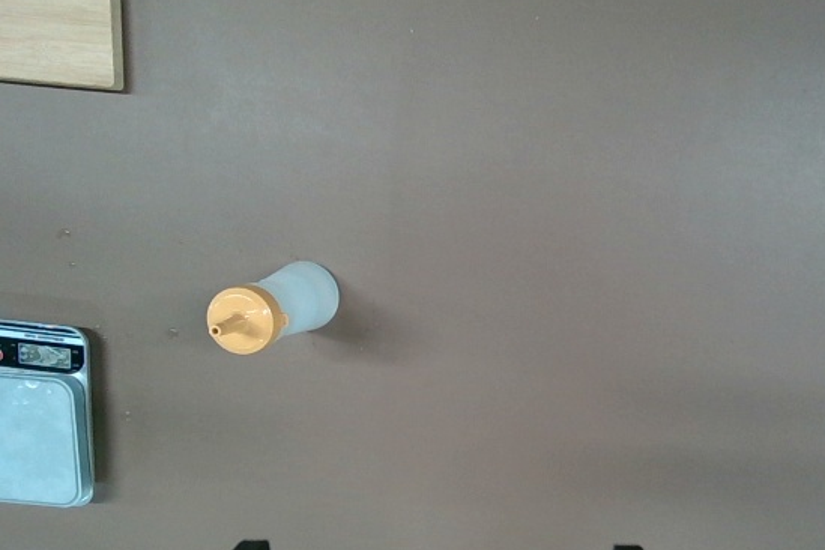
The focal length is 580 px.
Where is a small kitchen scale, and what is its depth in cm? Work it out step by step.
Position in the image: (45, 358)
Edges: (46, 325), (46, 504)
Apparent span = 504 - 325 = 179 px
Actual span ≈ 19.5 cm
Distance = focal length · actual span / apparent span = 580 · 19.5 / 179 = 63.2 cm
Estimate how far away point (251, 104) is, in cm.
56.7
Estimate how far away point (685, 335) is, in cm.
60.3
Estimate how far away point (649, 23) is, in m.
0.542
